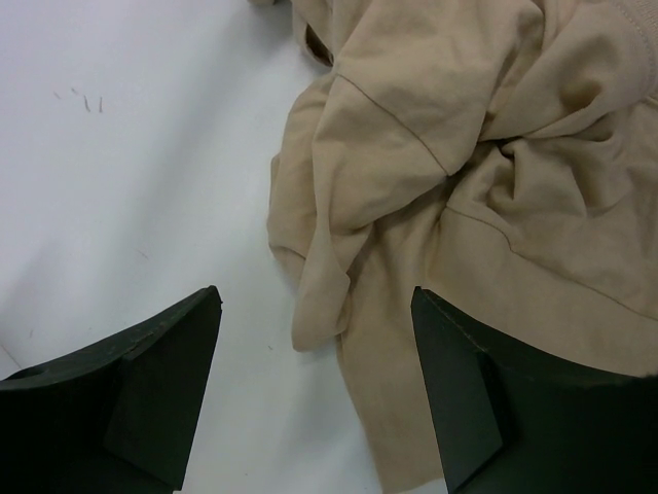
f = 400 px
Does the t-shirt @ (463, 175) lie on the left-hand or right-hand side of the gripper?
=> right
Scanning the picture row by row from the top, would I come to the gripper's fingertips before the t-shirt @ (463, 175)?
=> no
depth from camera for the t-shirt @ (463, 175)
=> 22 cm
